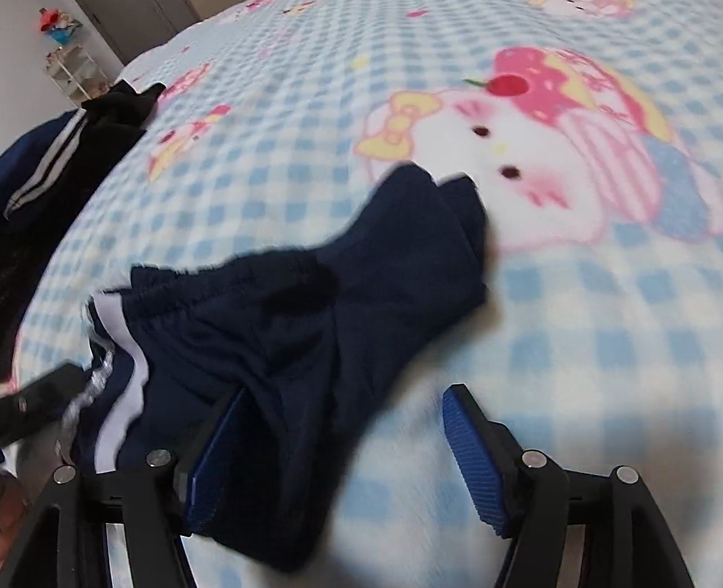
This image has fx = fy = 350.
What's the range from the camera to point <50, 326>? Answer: about 8.5 inches
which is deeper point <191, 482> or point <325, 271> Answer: point <325, 271>
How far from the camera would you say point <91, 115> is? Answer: about 13.0 inches
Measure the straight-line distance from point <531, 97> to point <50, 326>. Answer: about 16.4 inches
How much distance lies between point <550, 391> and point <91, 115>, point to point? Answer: about 22.6 inches
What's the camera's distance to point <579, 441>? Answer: about 3.1 inches
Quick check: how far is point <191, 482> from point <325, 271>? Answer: about 3.2 inches
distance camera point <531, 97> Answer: about 7.0 inches
